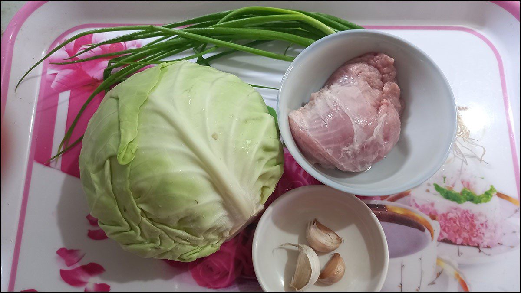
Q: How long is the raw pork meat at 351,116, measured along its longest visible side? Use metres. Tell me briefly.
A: Roughly 0.107 m.
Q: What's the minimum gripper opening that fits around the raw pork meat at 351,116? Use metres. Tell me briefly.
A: Roughly 0.076 m.
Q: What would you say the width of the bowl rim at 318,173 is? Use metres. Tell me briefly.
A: 0.142 m
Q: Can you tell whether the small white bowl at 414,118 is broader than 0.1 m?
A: Yep.
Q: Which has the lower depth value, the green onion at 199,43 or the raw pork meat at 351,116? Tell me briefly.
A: It's the raw pork meat.
